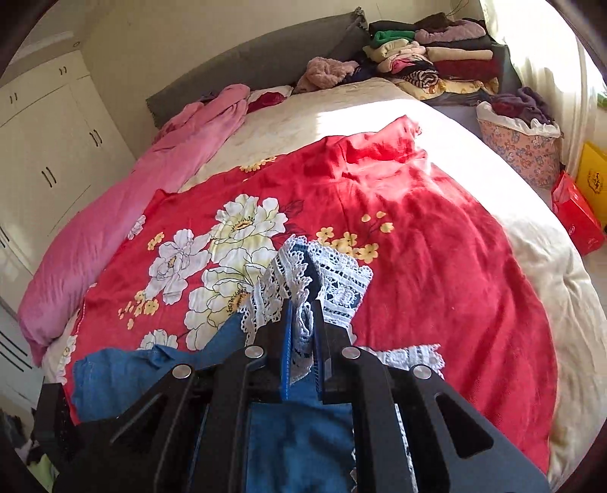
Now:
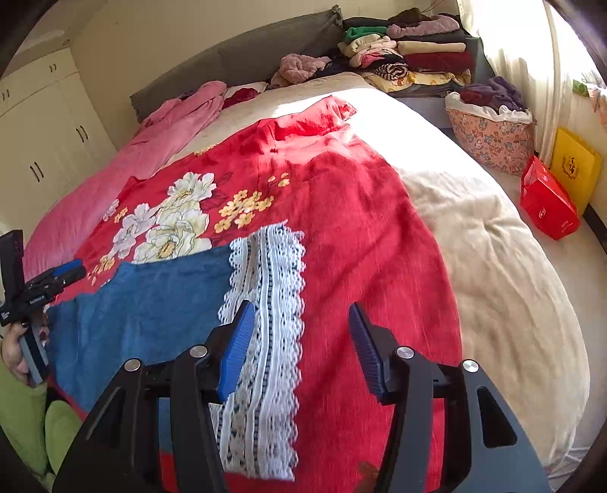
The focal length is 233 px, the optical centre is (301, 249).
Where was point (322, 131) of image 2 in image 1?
[399, 156]
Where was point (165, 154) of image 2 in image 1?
[195, 163]
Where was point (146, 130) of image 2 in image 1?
[167, 135]
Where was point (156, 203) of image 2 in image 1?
[202, 230]
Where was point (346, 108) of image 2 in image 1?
[418, 130]
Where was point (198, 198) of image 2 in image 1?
[268, 233]
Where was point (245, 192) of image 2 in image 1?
[330, 230]
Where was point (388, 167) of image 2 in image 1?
[489, 216]
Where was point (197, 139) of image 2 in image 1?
[228, 147]
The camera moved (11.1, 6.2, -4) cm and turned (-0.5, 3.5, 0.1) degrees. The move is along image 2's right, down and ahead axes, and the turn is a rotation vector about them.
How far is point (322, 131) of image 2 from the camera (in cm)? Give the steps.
Same point in image 1: (399, 156)
Lens distortion: too large to triangulate
Estimated depth ~ 41.8 cm
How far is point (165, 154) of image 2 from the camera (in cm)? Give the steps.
Same point in image 1: (195, 163)
Lens distortion: too large to triangulate
Estimated depth ~ 78.8 cm
